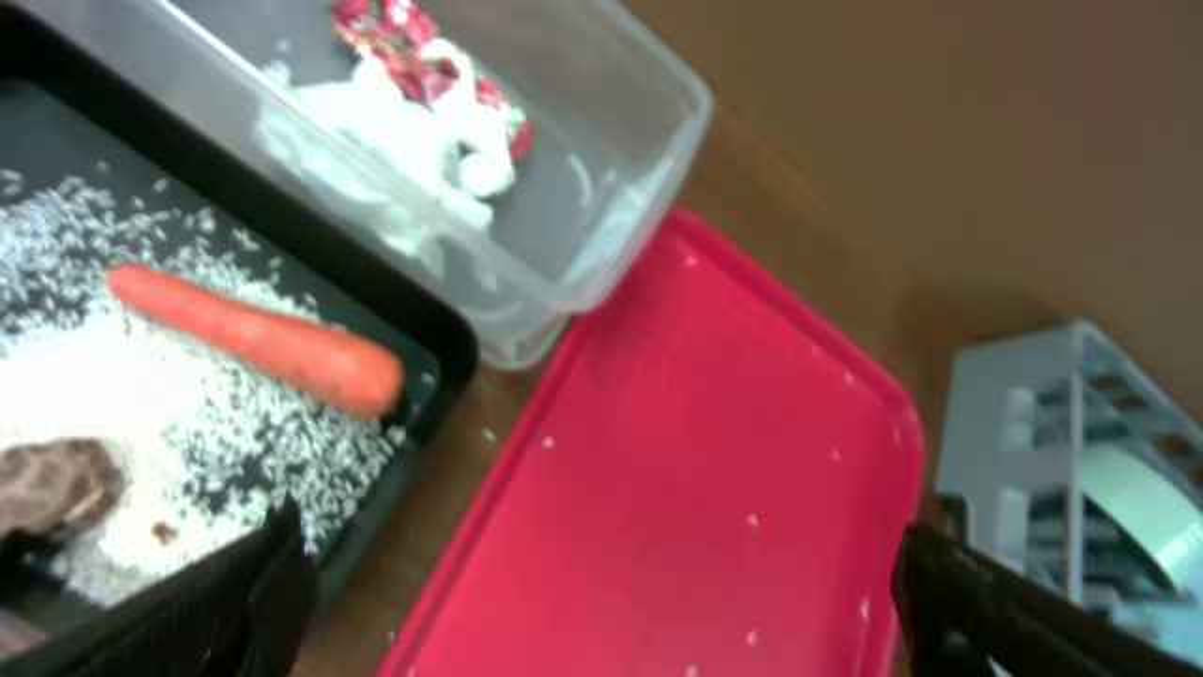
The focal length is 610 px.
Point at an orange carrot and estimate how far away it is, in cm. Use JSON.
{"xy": [324, 360], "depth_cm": 27.6}
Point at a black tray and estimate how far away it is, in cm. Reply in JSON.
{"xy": [81, 121], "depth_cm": 28.8}
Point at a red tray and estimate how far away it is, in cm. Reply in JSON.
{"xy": [673, 546], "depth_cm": 36.7}
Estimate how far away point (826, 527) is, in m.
0.43
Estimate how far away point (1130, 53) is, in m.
0.38
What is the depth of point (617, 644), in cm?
33.3
